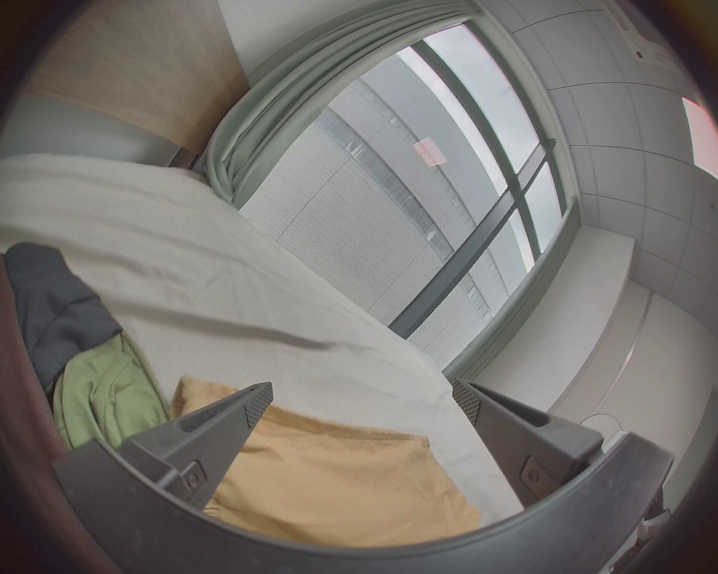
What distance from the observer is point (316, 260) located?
44.06 inches

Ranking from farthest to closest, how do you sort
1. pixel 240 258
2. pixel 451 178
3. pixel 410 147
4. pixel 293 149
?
pixel 451 178
pixel 410 147
pixel 293 149
pixel 240 258

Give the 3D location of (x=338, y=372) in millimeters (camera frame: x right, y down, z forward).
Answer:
(-41, 178, 383)

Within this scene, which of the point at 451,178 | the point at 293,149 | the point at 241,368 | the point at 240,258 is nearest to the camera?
the point at 241,368

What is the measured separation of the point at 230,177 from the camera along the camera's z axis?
2.309 feet

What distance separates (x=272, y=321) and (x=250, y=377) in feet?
0.482

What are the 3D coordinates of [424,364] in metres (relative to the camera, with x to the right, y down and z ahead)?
(0.411, 0.476, 1.114)

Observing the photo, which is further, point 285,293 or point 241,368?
point 285,293

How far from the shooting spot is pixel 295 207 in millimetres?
973

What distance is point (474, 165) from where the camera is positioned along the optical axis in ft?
3.854

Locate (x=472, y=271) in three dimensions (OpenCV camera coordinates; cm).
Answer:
(89.0, -12.7, 137.4)

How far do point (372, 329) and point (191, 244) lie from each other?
778 millimetres

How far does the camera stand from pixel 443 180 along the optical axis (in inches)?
45.53

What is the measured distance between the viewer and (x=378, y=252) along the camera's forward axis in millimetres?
1222

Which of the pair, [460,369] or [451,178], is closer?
[451,178]

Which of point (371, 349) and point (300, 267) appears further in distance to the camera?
point (300, 267)

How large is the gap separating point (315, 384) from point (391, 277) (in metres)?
1.091

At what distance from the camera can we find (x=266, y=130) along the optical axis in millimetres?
651

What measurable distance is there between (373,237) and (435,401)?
0.938 m

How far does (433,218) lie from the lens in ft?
4.086

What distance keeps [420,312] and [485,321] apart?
2.694 feet

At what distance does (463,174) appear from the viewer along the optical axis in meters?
1.178

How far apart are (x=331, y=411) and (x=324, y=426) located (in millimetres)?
45
